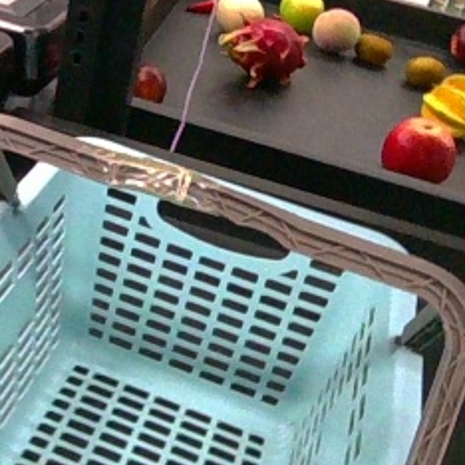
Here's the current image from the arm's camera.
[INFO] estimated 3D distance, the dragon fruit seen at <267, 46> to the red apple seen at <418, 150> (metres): 0.297
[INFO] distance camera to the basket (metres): 0.658
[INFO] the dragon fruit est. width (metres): 0.105
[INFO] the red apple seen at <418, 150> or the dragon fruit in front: red apple
